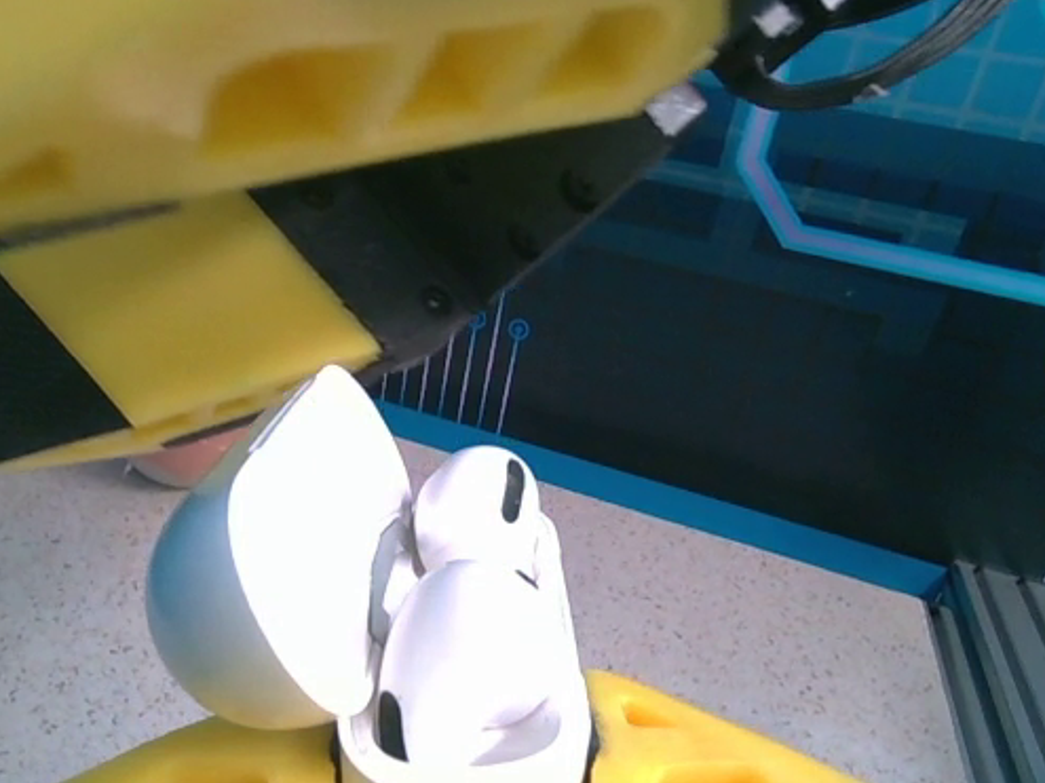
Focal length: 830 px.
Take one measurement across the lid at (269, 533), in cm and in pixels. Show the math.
Actual size ≈ 1.9 cm
Edges: (208, 476), (368, 627)
Apparent size = √((368 − 208)² + (627 − 476)²) = 220 px
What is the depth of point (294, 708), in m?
0.061
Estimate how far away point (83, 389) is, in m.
0.108
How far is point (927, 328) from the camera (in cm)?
56.5
